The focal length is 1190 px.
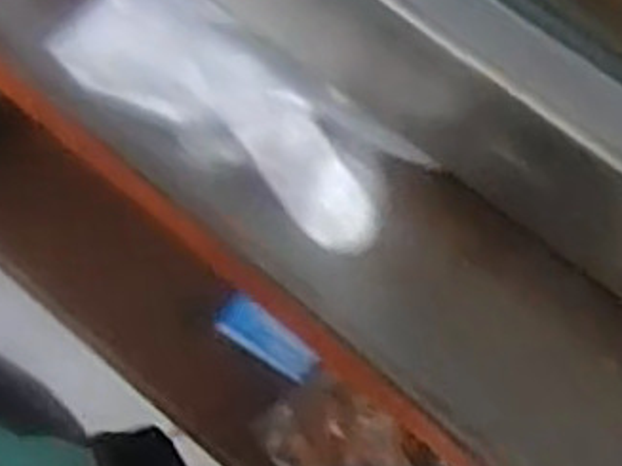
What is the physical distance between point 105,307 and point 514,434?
0.895m

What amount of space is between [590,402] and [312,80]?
0.764ft

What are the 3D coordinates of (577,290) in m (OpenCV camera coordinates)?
(0.140, 0.030, 0.628)

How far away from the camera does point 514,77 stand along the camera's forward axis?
0.529 m

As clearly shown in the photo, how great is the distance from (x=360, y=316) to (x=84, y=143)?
7.77 inches

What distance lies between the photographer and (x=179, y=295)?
141.0 centimetres

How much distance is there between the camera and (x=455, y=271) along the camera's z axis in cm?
64.4

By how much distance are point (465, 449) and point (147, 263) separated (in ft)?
2.772

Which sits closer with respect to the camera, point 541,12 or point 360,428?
point 541,12

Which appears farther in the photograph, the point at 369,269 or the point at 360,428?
the point at 360,428

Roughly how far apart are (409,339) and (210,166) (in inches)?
5.92

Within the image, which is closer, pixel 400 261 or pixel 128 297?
pixel 400 261

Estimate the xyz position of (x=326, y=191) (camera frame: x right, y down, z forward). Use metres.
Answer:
(0.008, -0.023, 0.657)

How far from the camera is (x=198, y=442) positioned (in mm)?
1382

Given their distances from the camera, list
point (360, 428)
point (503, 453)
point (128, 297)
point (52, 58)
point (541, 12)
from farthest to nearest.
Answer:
point (128, 297) > point (360, 428) > point (52, 58) > point (503, 453) > point (541, 12)

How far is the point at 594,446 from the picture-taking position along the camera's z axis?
0.620 meters

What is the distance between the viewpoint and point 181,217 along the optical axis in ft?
2.227

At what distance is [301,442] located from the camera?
4.349 feet

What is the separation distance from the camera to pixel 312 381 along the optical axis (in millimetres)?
1332

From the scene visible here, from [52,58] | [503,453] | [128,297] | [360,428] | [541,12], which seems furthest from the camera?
[128,297]

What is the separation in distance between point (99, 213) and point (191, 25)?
77.2 cm

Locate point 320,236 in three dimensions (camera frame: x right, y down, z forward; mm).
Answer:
(5, 2, 655)

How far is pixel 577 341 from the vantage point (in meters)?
0.620
